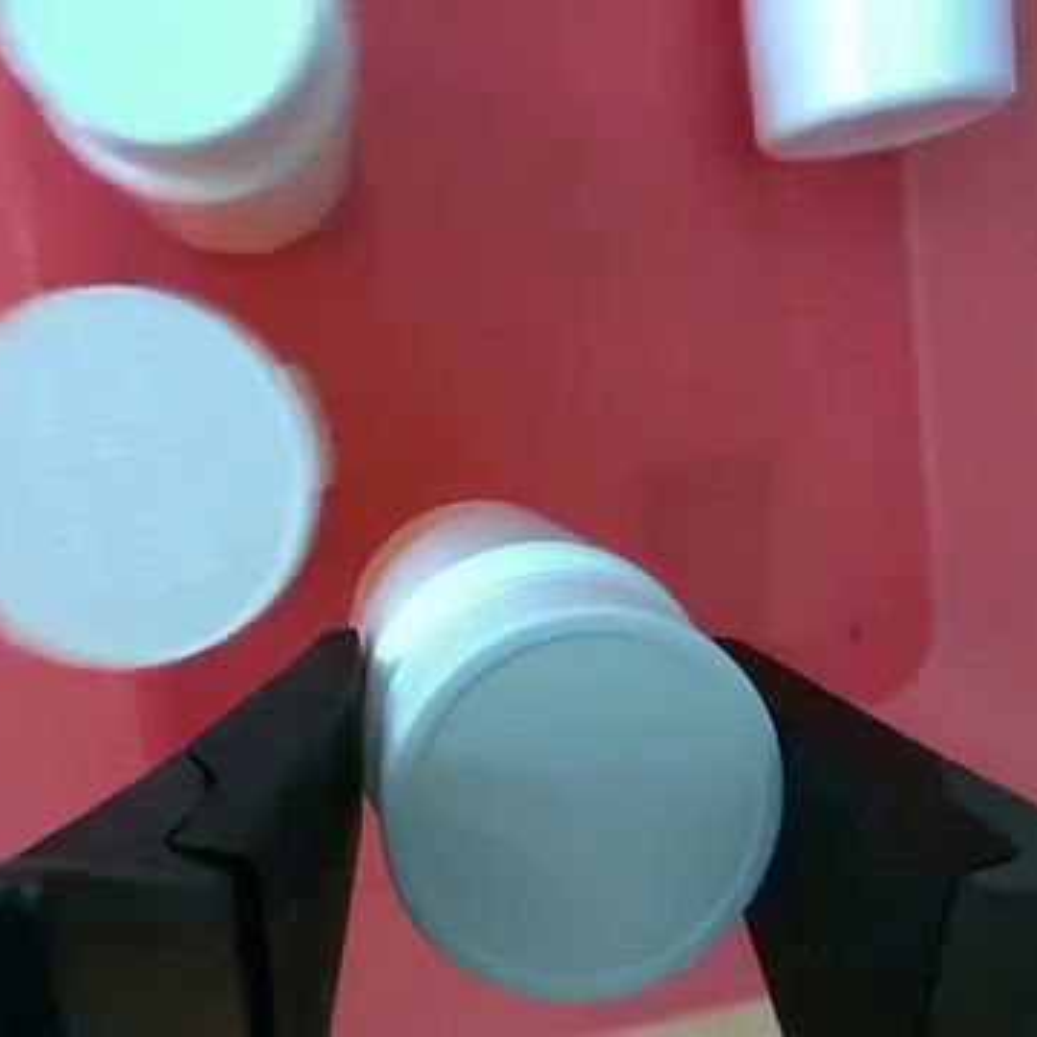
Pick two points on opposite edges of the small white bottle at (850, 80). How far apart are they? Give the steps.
Physical size ≈ 4.1 cm
Opposite edges: (750, 80), (1015, 80)
Size in pixels = 1015 - 750 = 265 px
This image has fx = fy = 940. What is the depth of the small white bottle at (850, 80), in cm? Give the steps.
Distance from the camera = focal length · physical size / size in pixels = 940 · 4.1 / 265 = 14.5 cm
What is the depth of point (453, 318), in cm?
18.1
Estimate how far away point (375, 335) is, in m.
0.180
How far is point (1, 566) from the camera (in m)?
0.112
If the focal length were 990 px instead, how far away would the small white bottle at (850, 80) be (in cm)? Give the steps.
Distance from the camera = focal length · physical size / size in pixels = 990 · 4.1 / 265 = 15.3 cm
